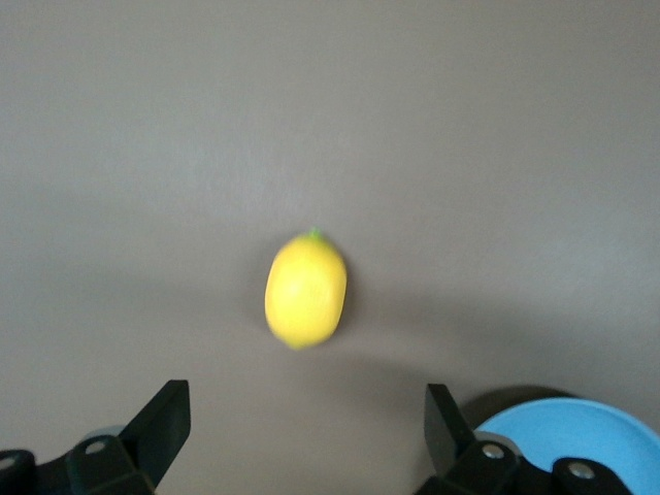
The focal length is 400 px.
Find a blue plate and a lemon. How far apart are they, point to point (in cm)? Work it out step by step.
Blue plate: at (549, 428), depth ≈ 33.6 cm
Lemon: at (305, 288), depth ≈ 29.1 cm
Offset across the image ≈ 23.7 cm
Depth offset = 33.6 − 29.1 = 4.5 cm
Distance = √(offset across the image² + depth offset²) = √(23.7² + 4.5²) = 24.1 cm
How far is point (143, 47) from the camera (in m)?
0.353
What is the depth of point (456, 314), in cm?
34.5
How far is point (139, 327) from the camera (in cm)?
36.3
